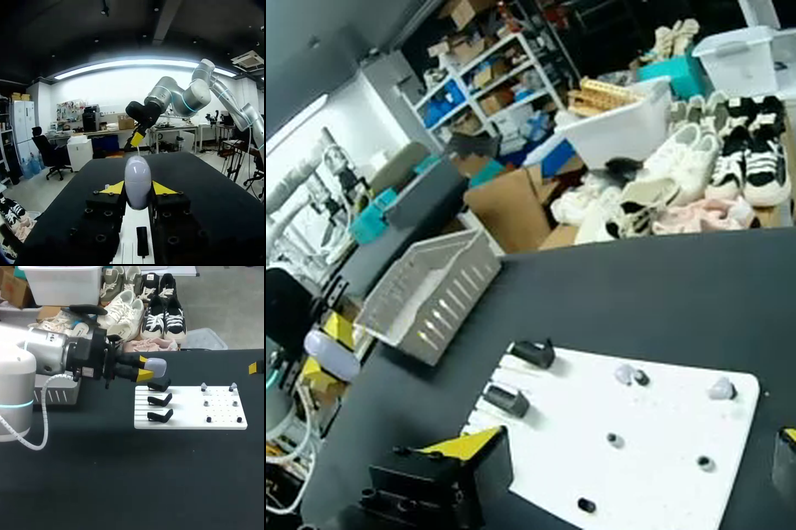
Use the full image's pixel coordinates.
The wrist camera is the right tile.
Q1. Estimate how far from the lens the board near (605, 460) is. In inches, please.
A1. 10.2 inches.

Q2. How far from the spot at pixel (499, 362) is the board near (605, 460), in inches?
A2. 8.1 inches.

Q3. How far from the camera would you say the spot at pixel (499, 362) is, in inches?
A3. 17.3 inches.

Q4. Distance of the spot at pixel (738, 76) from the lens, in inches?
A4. 41.0 inches.

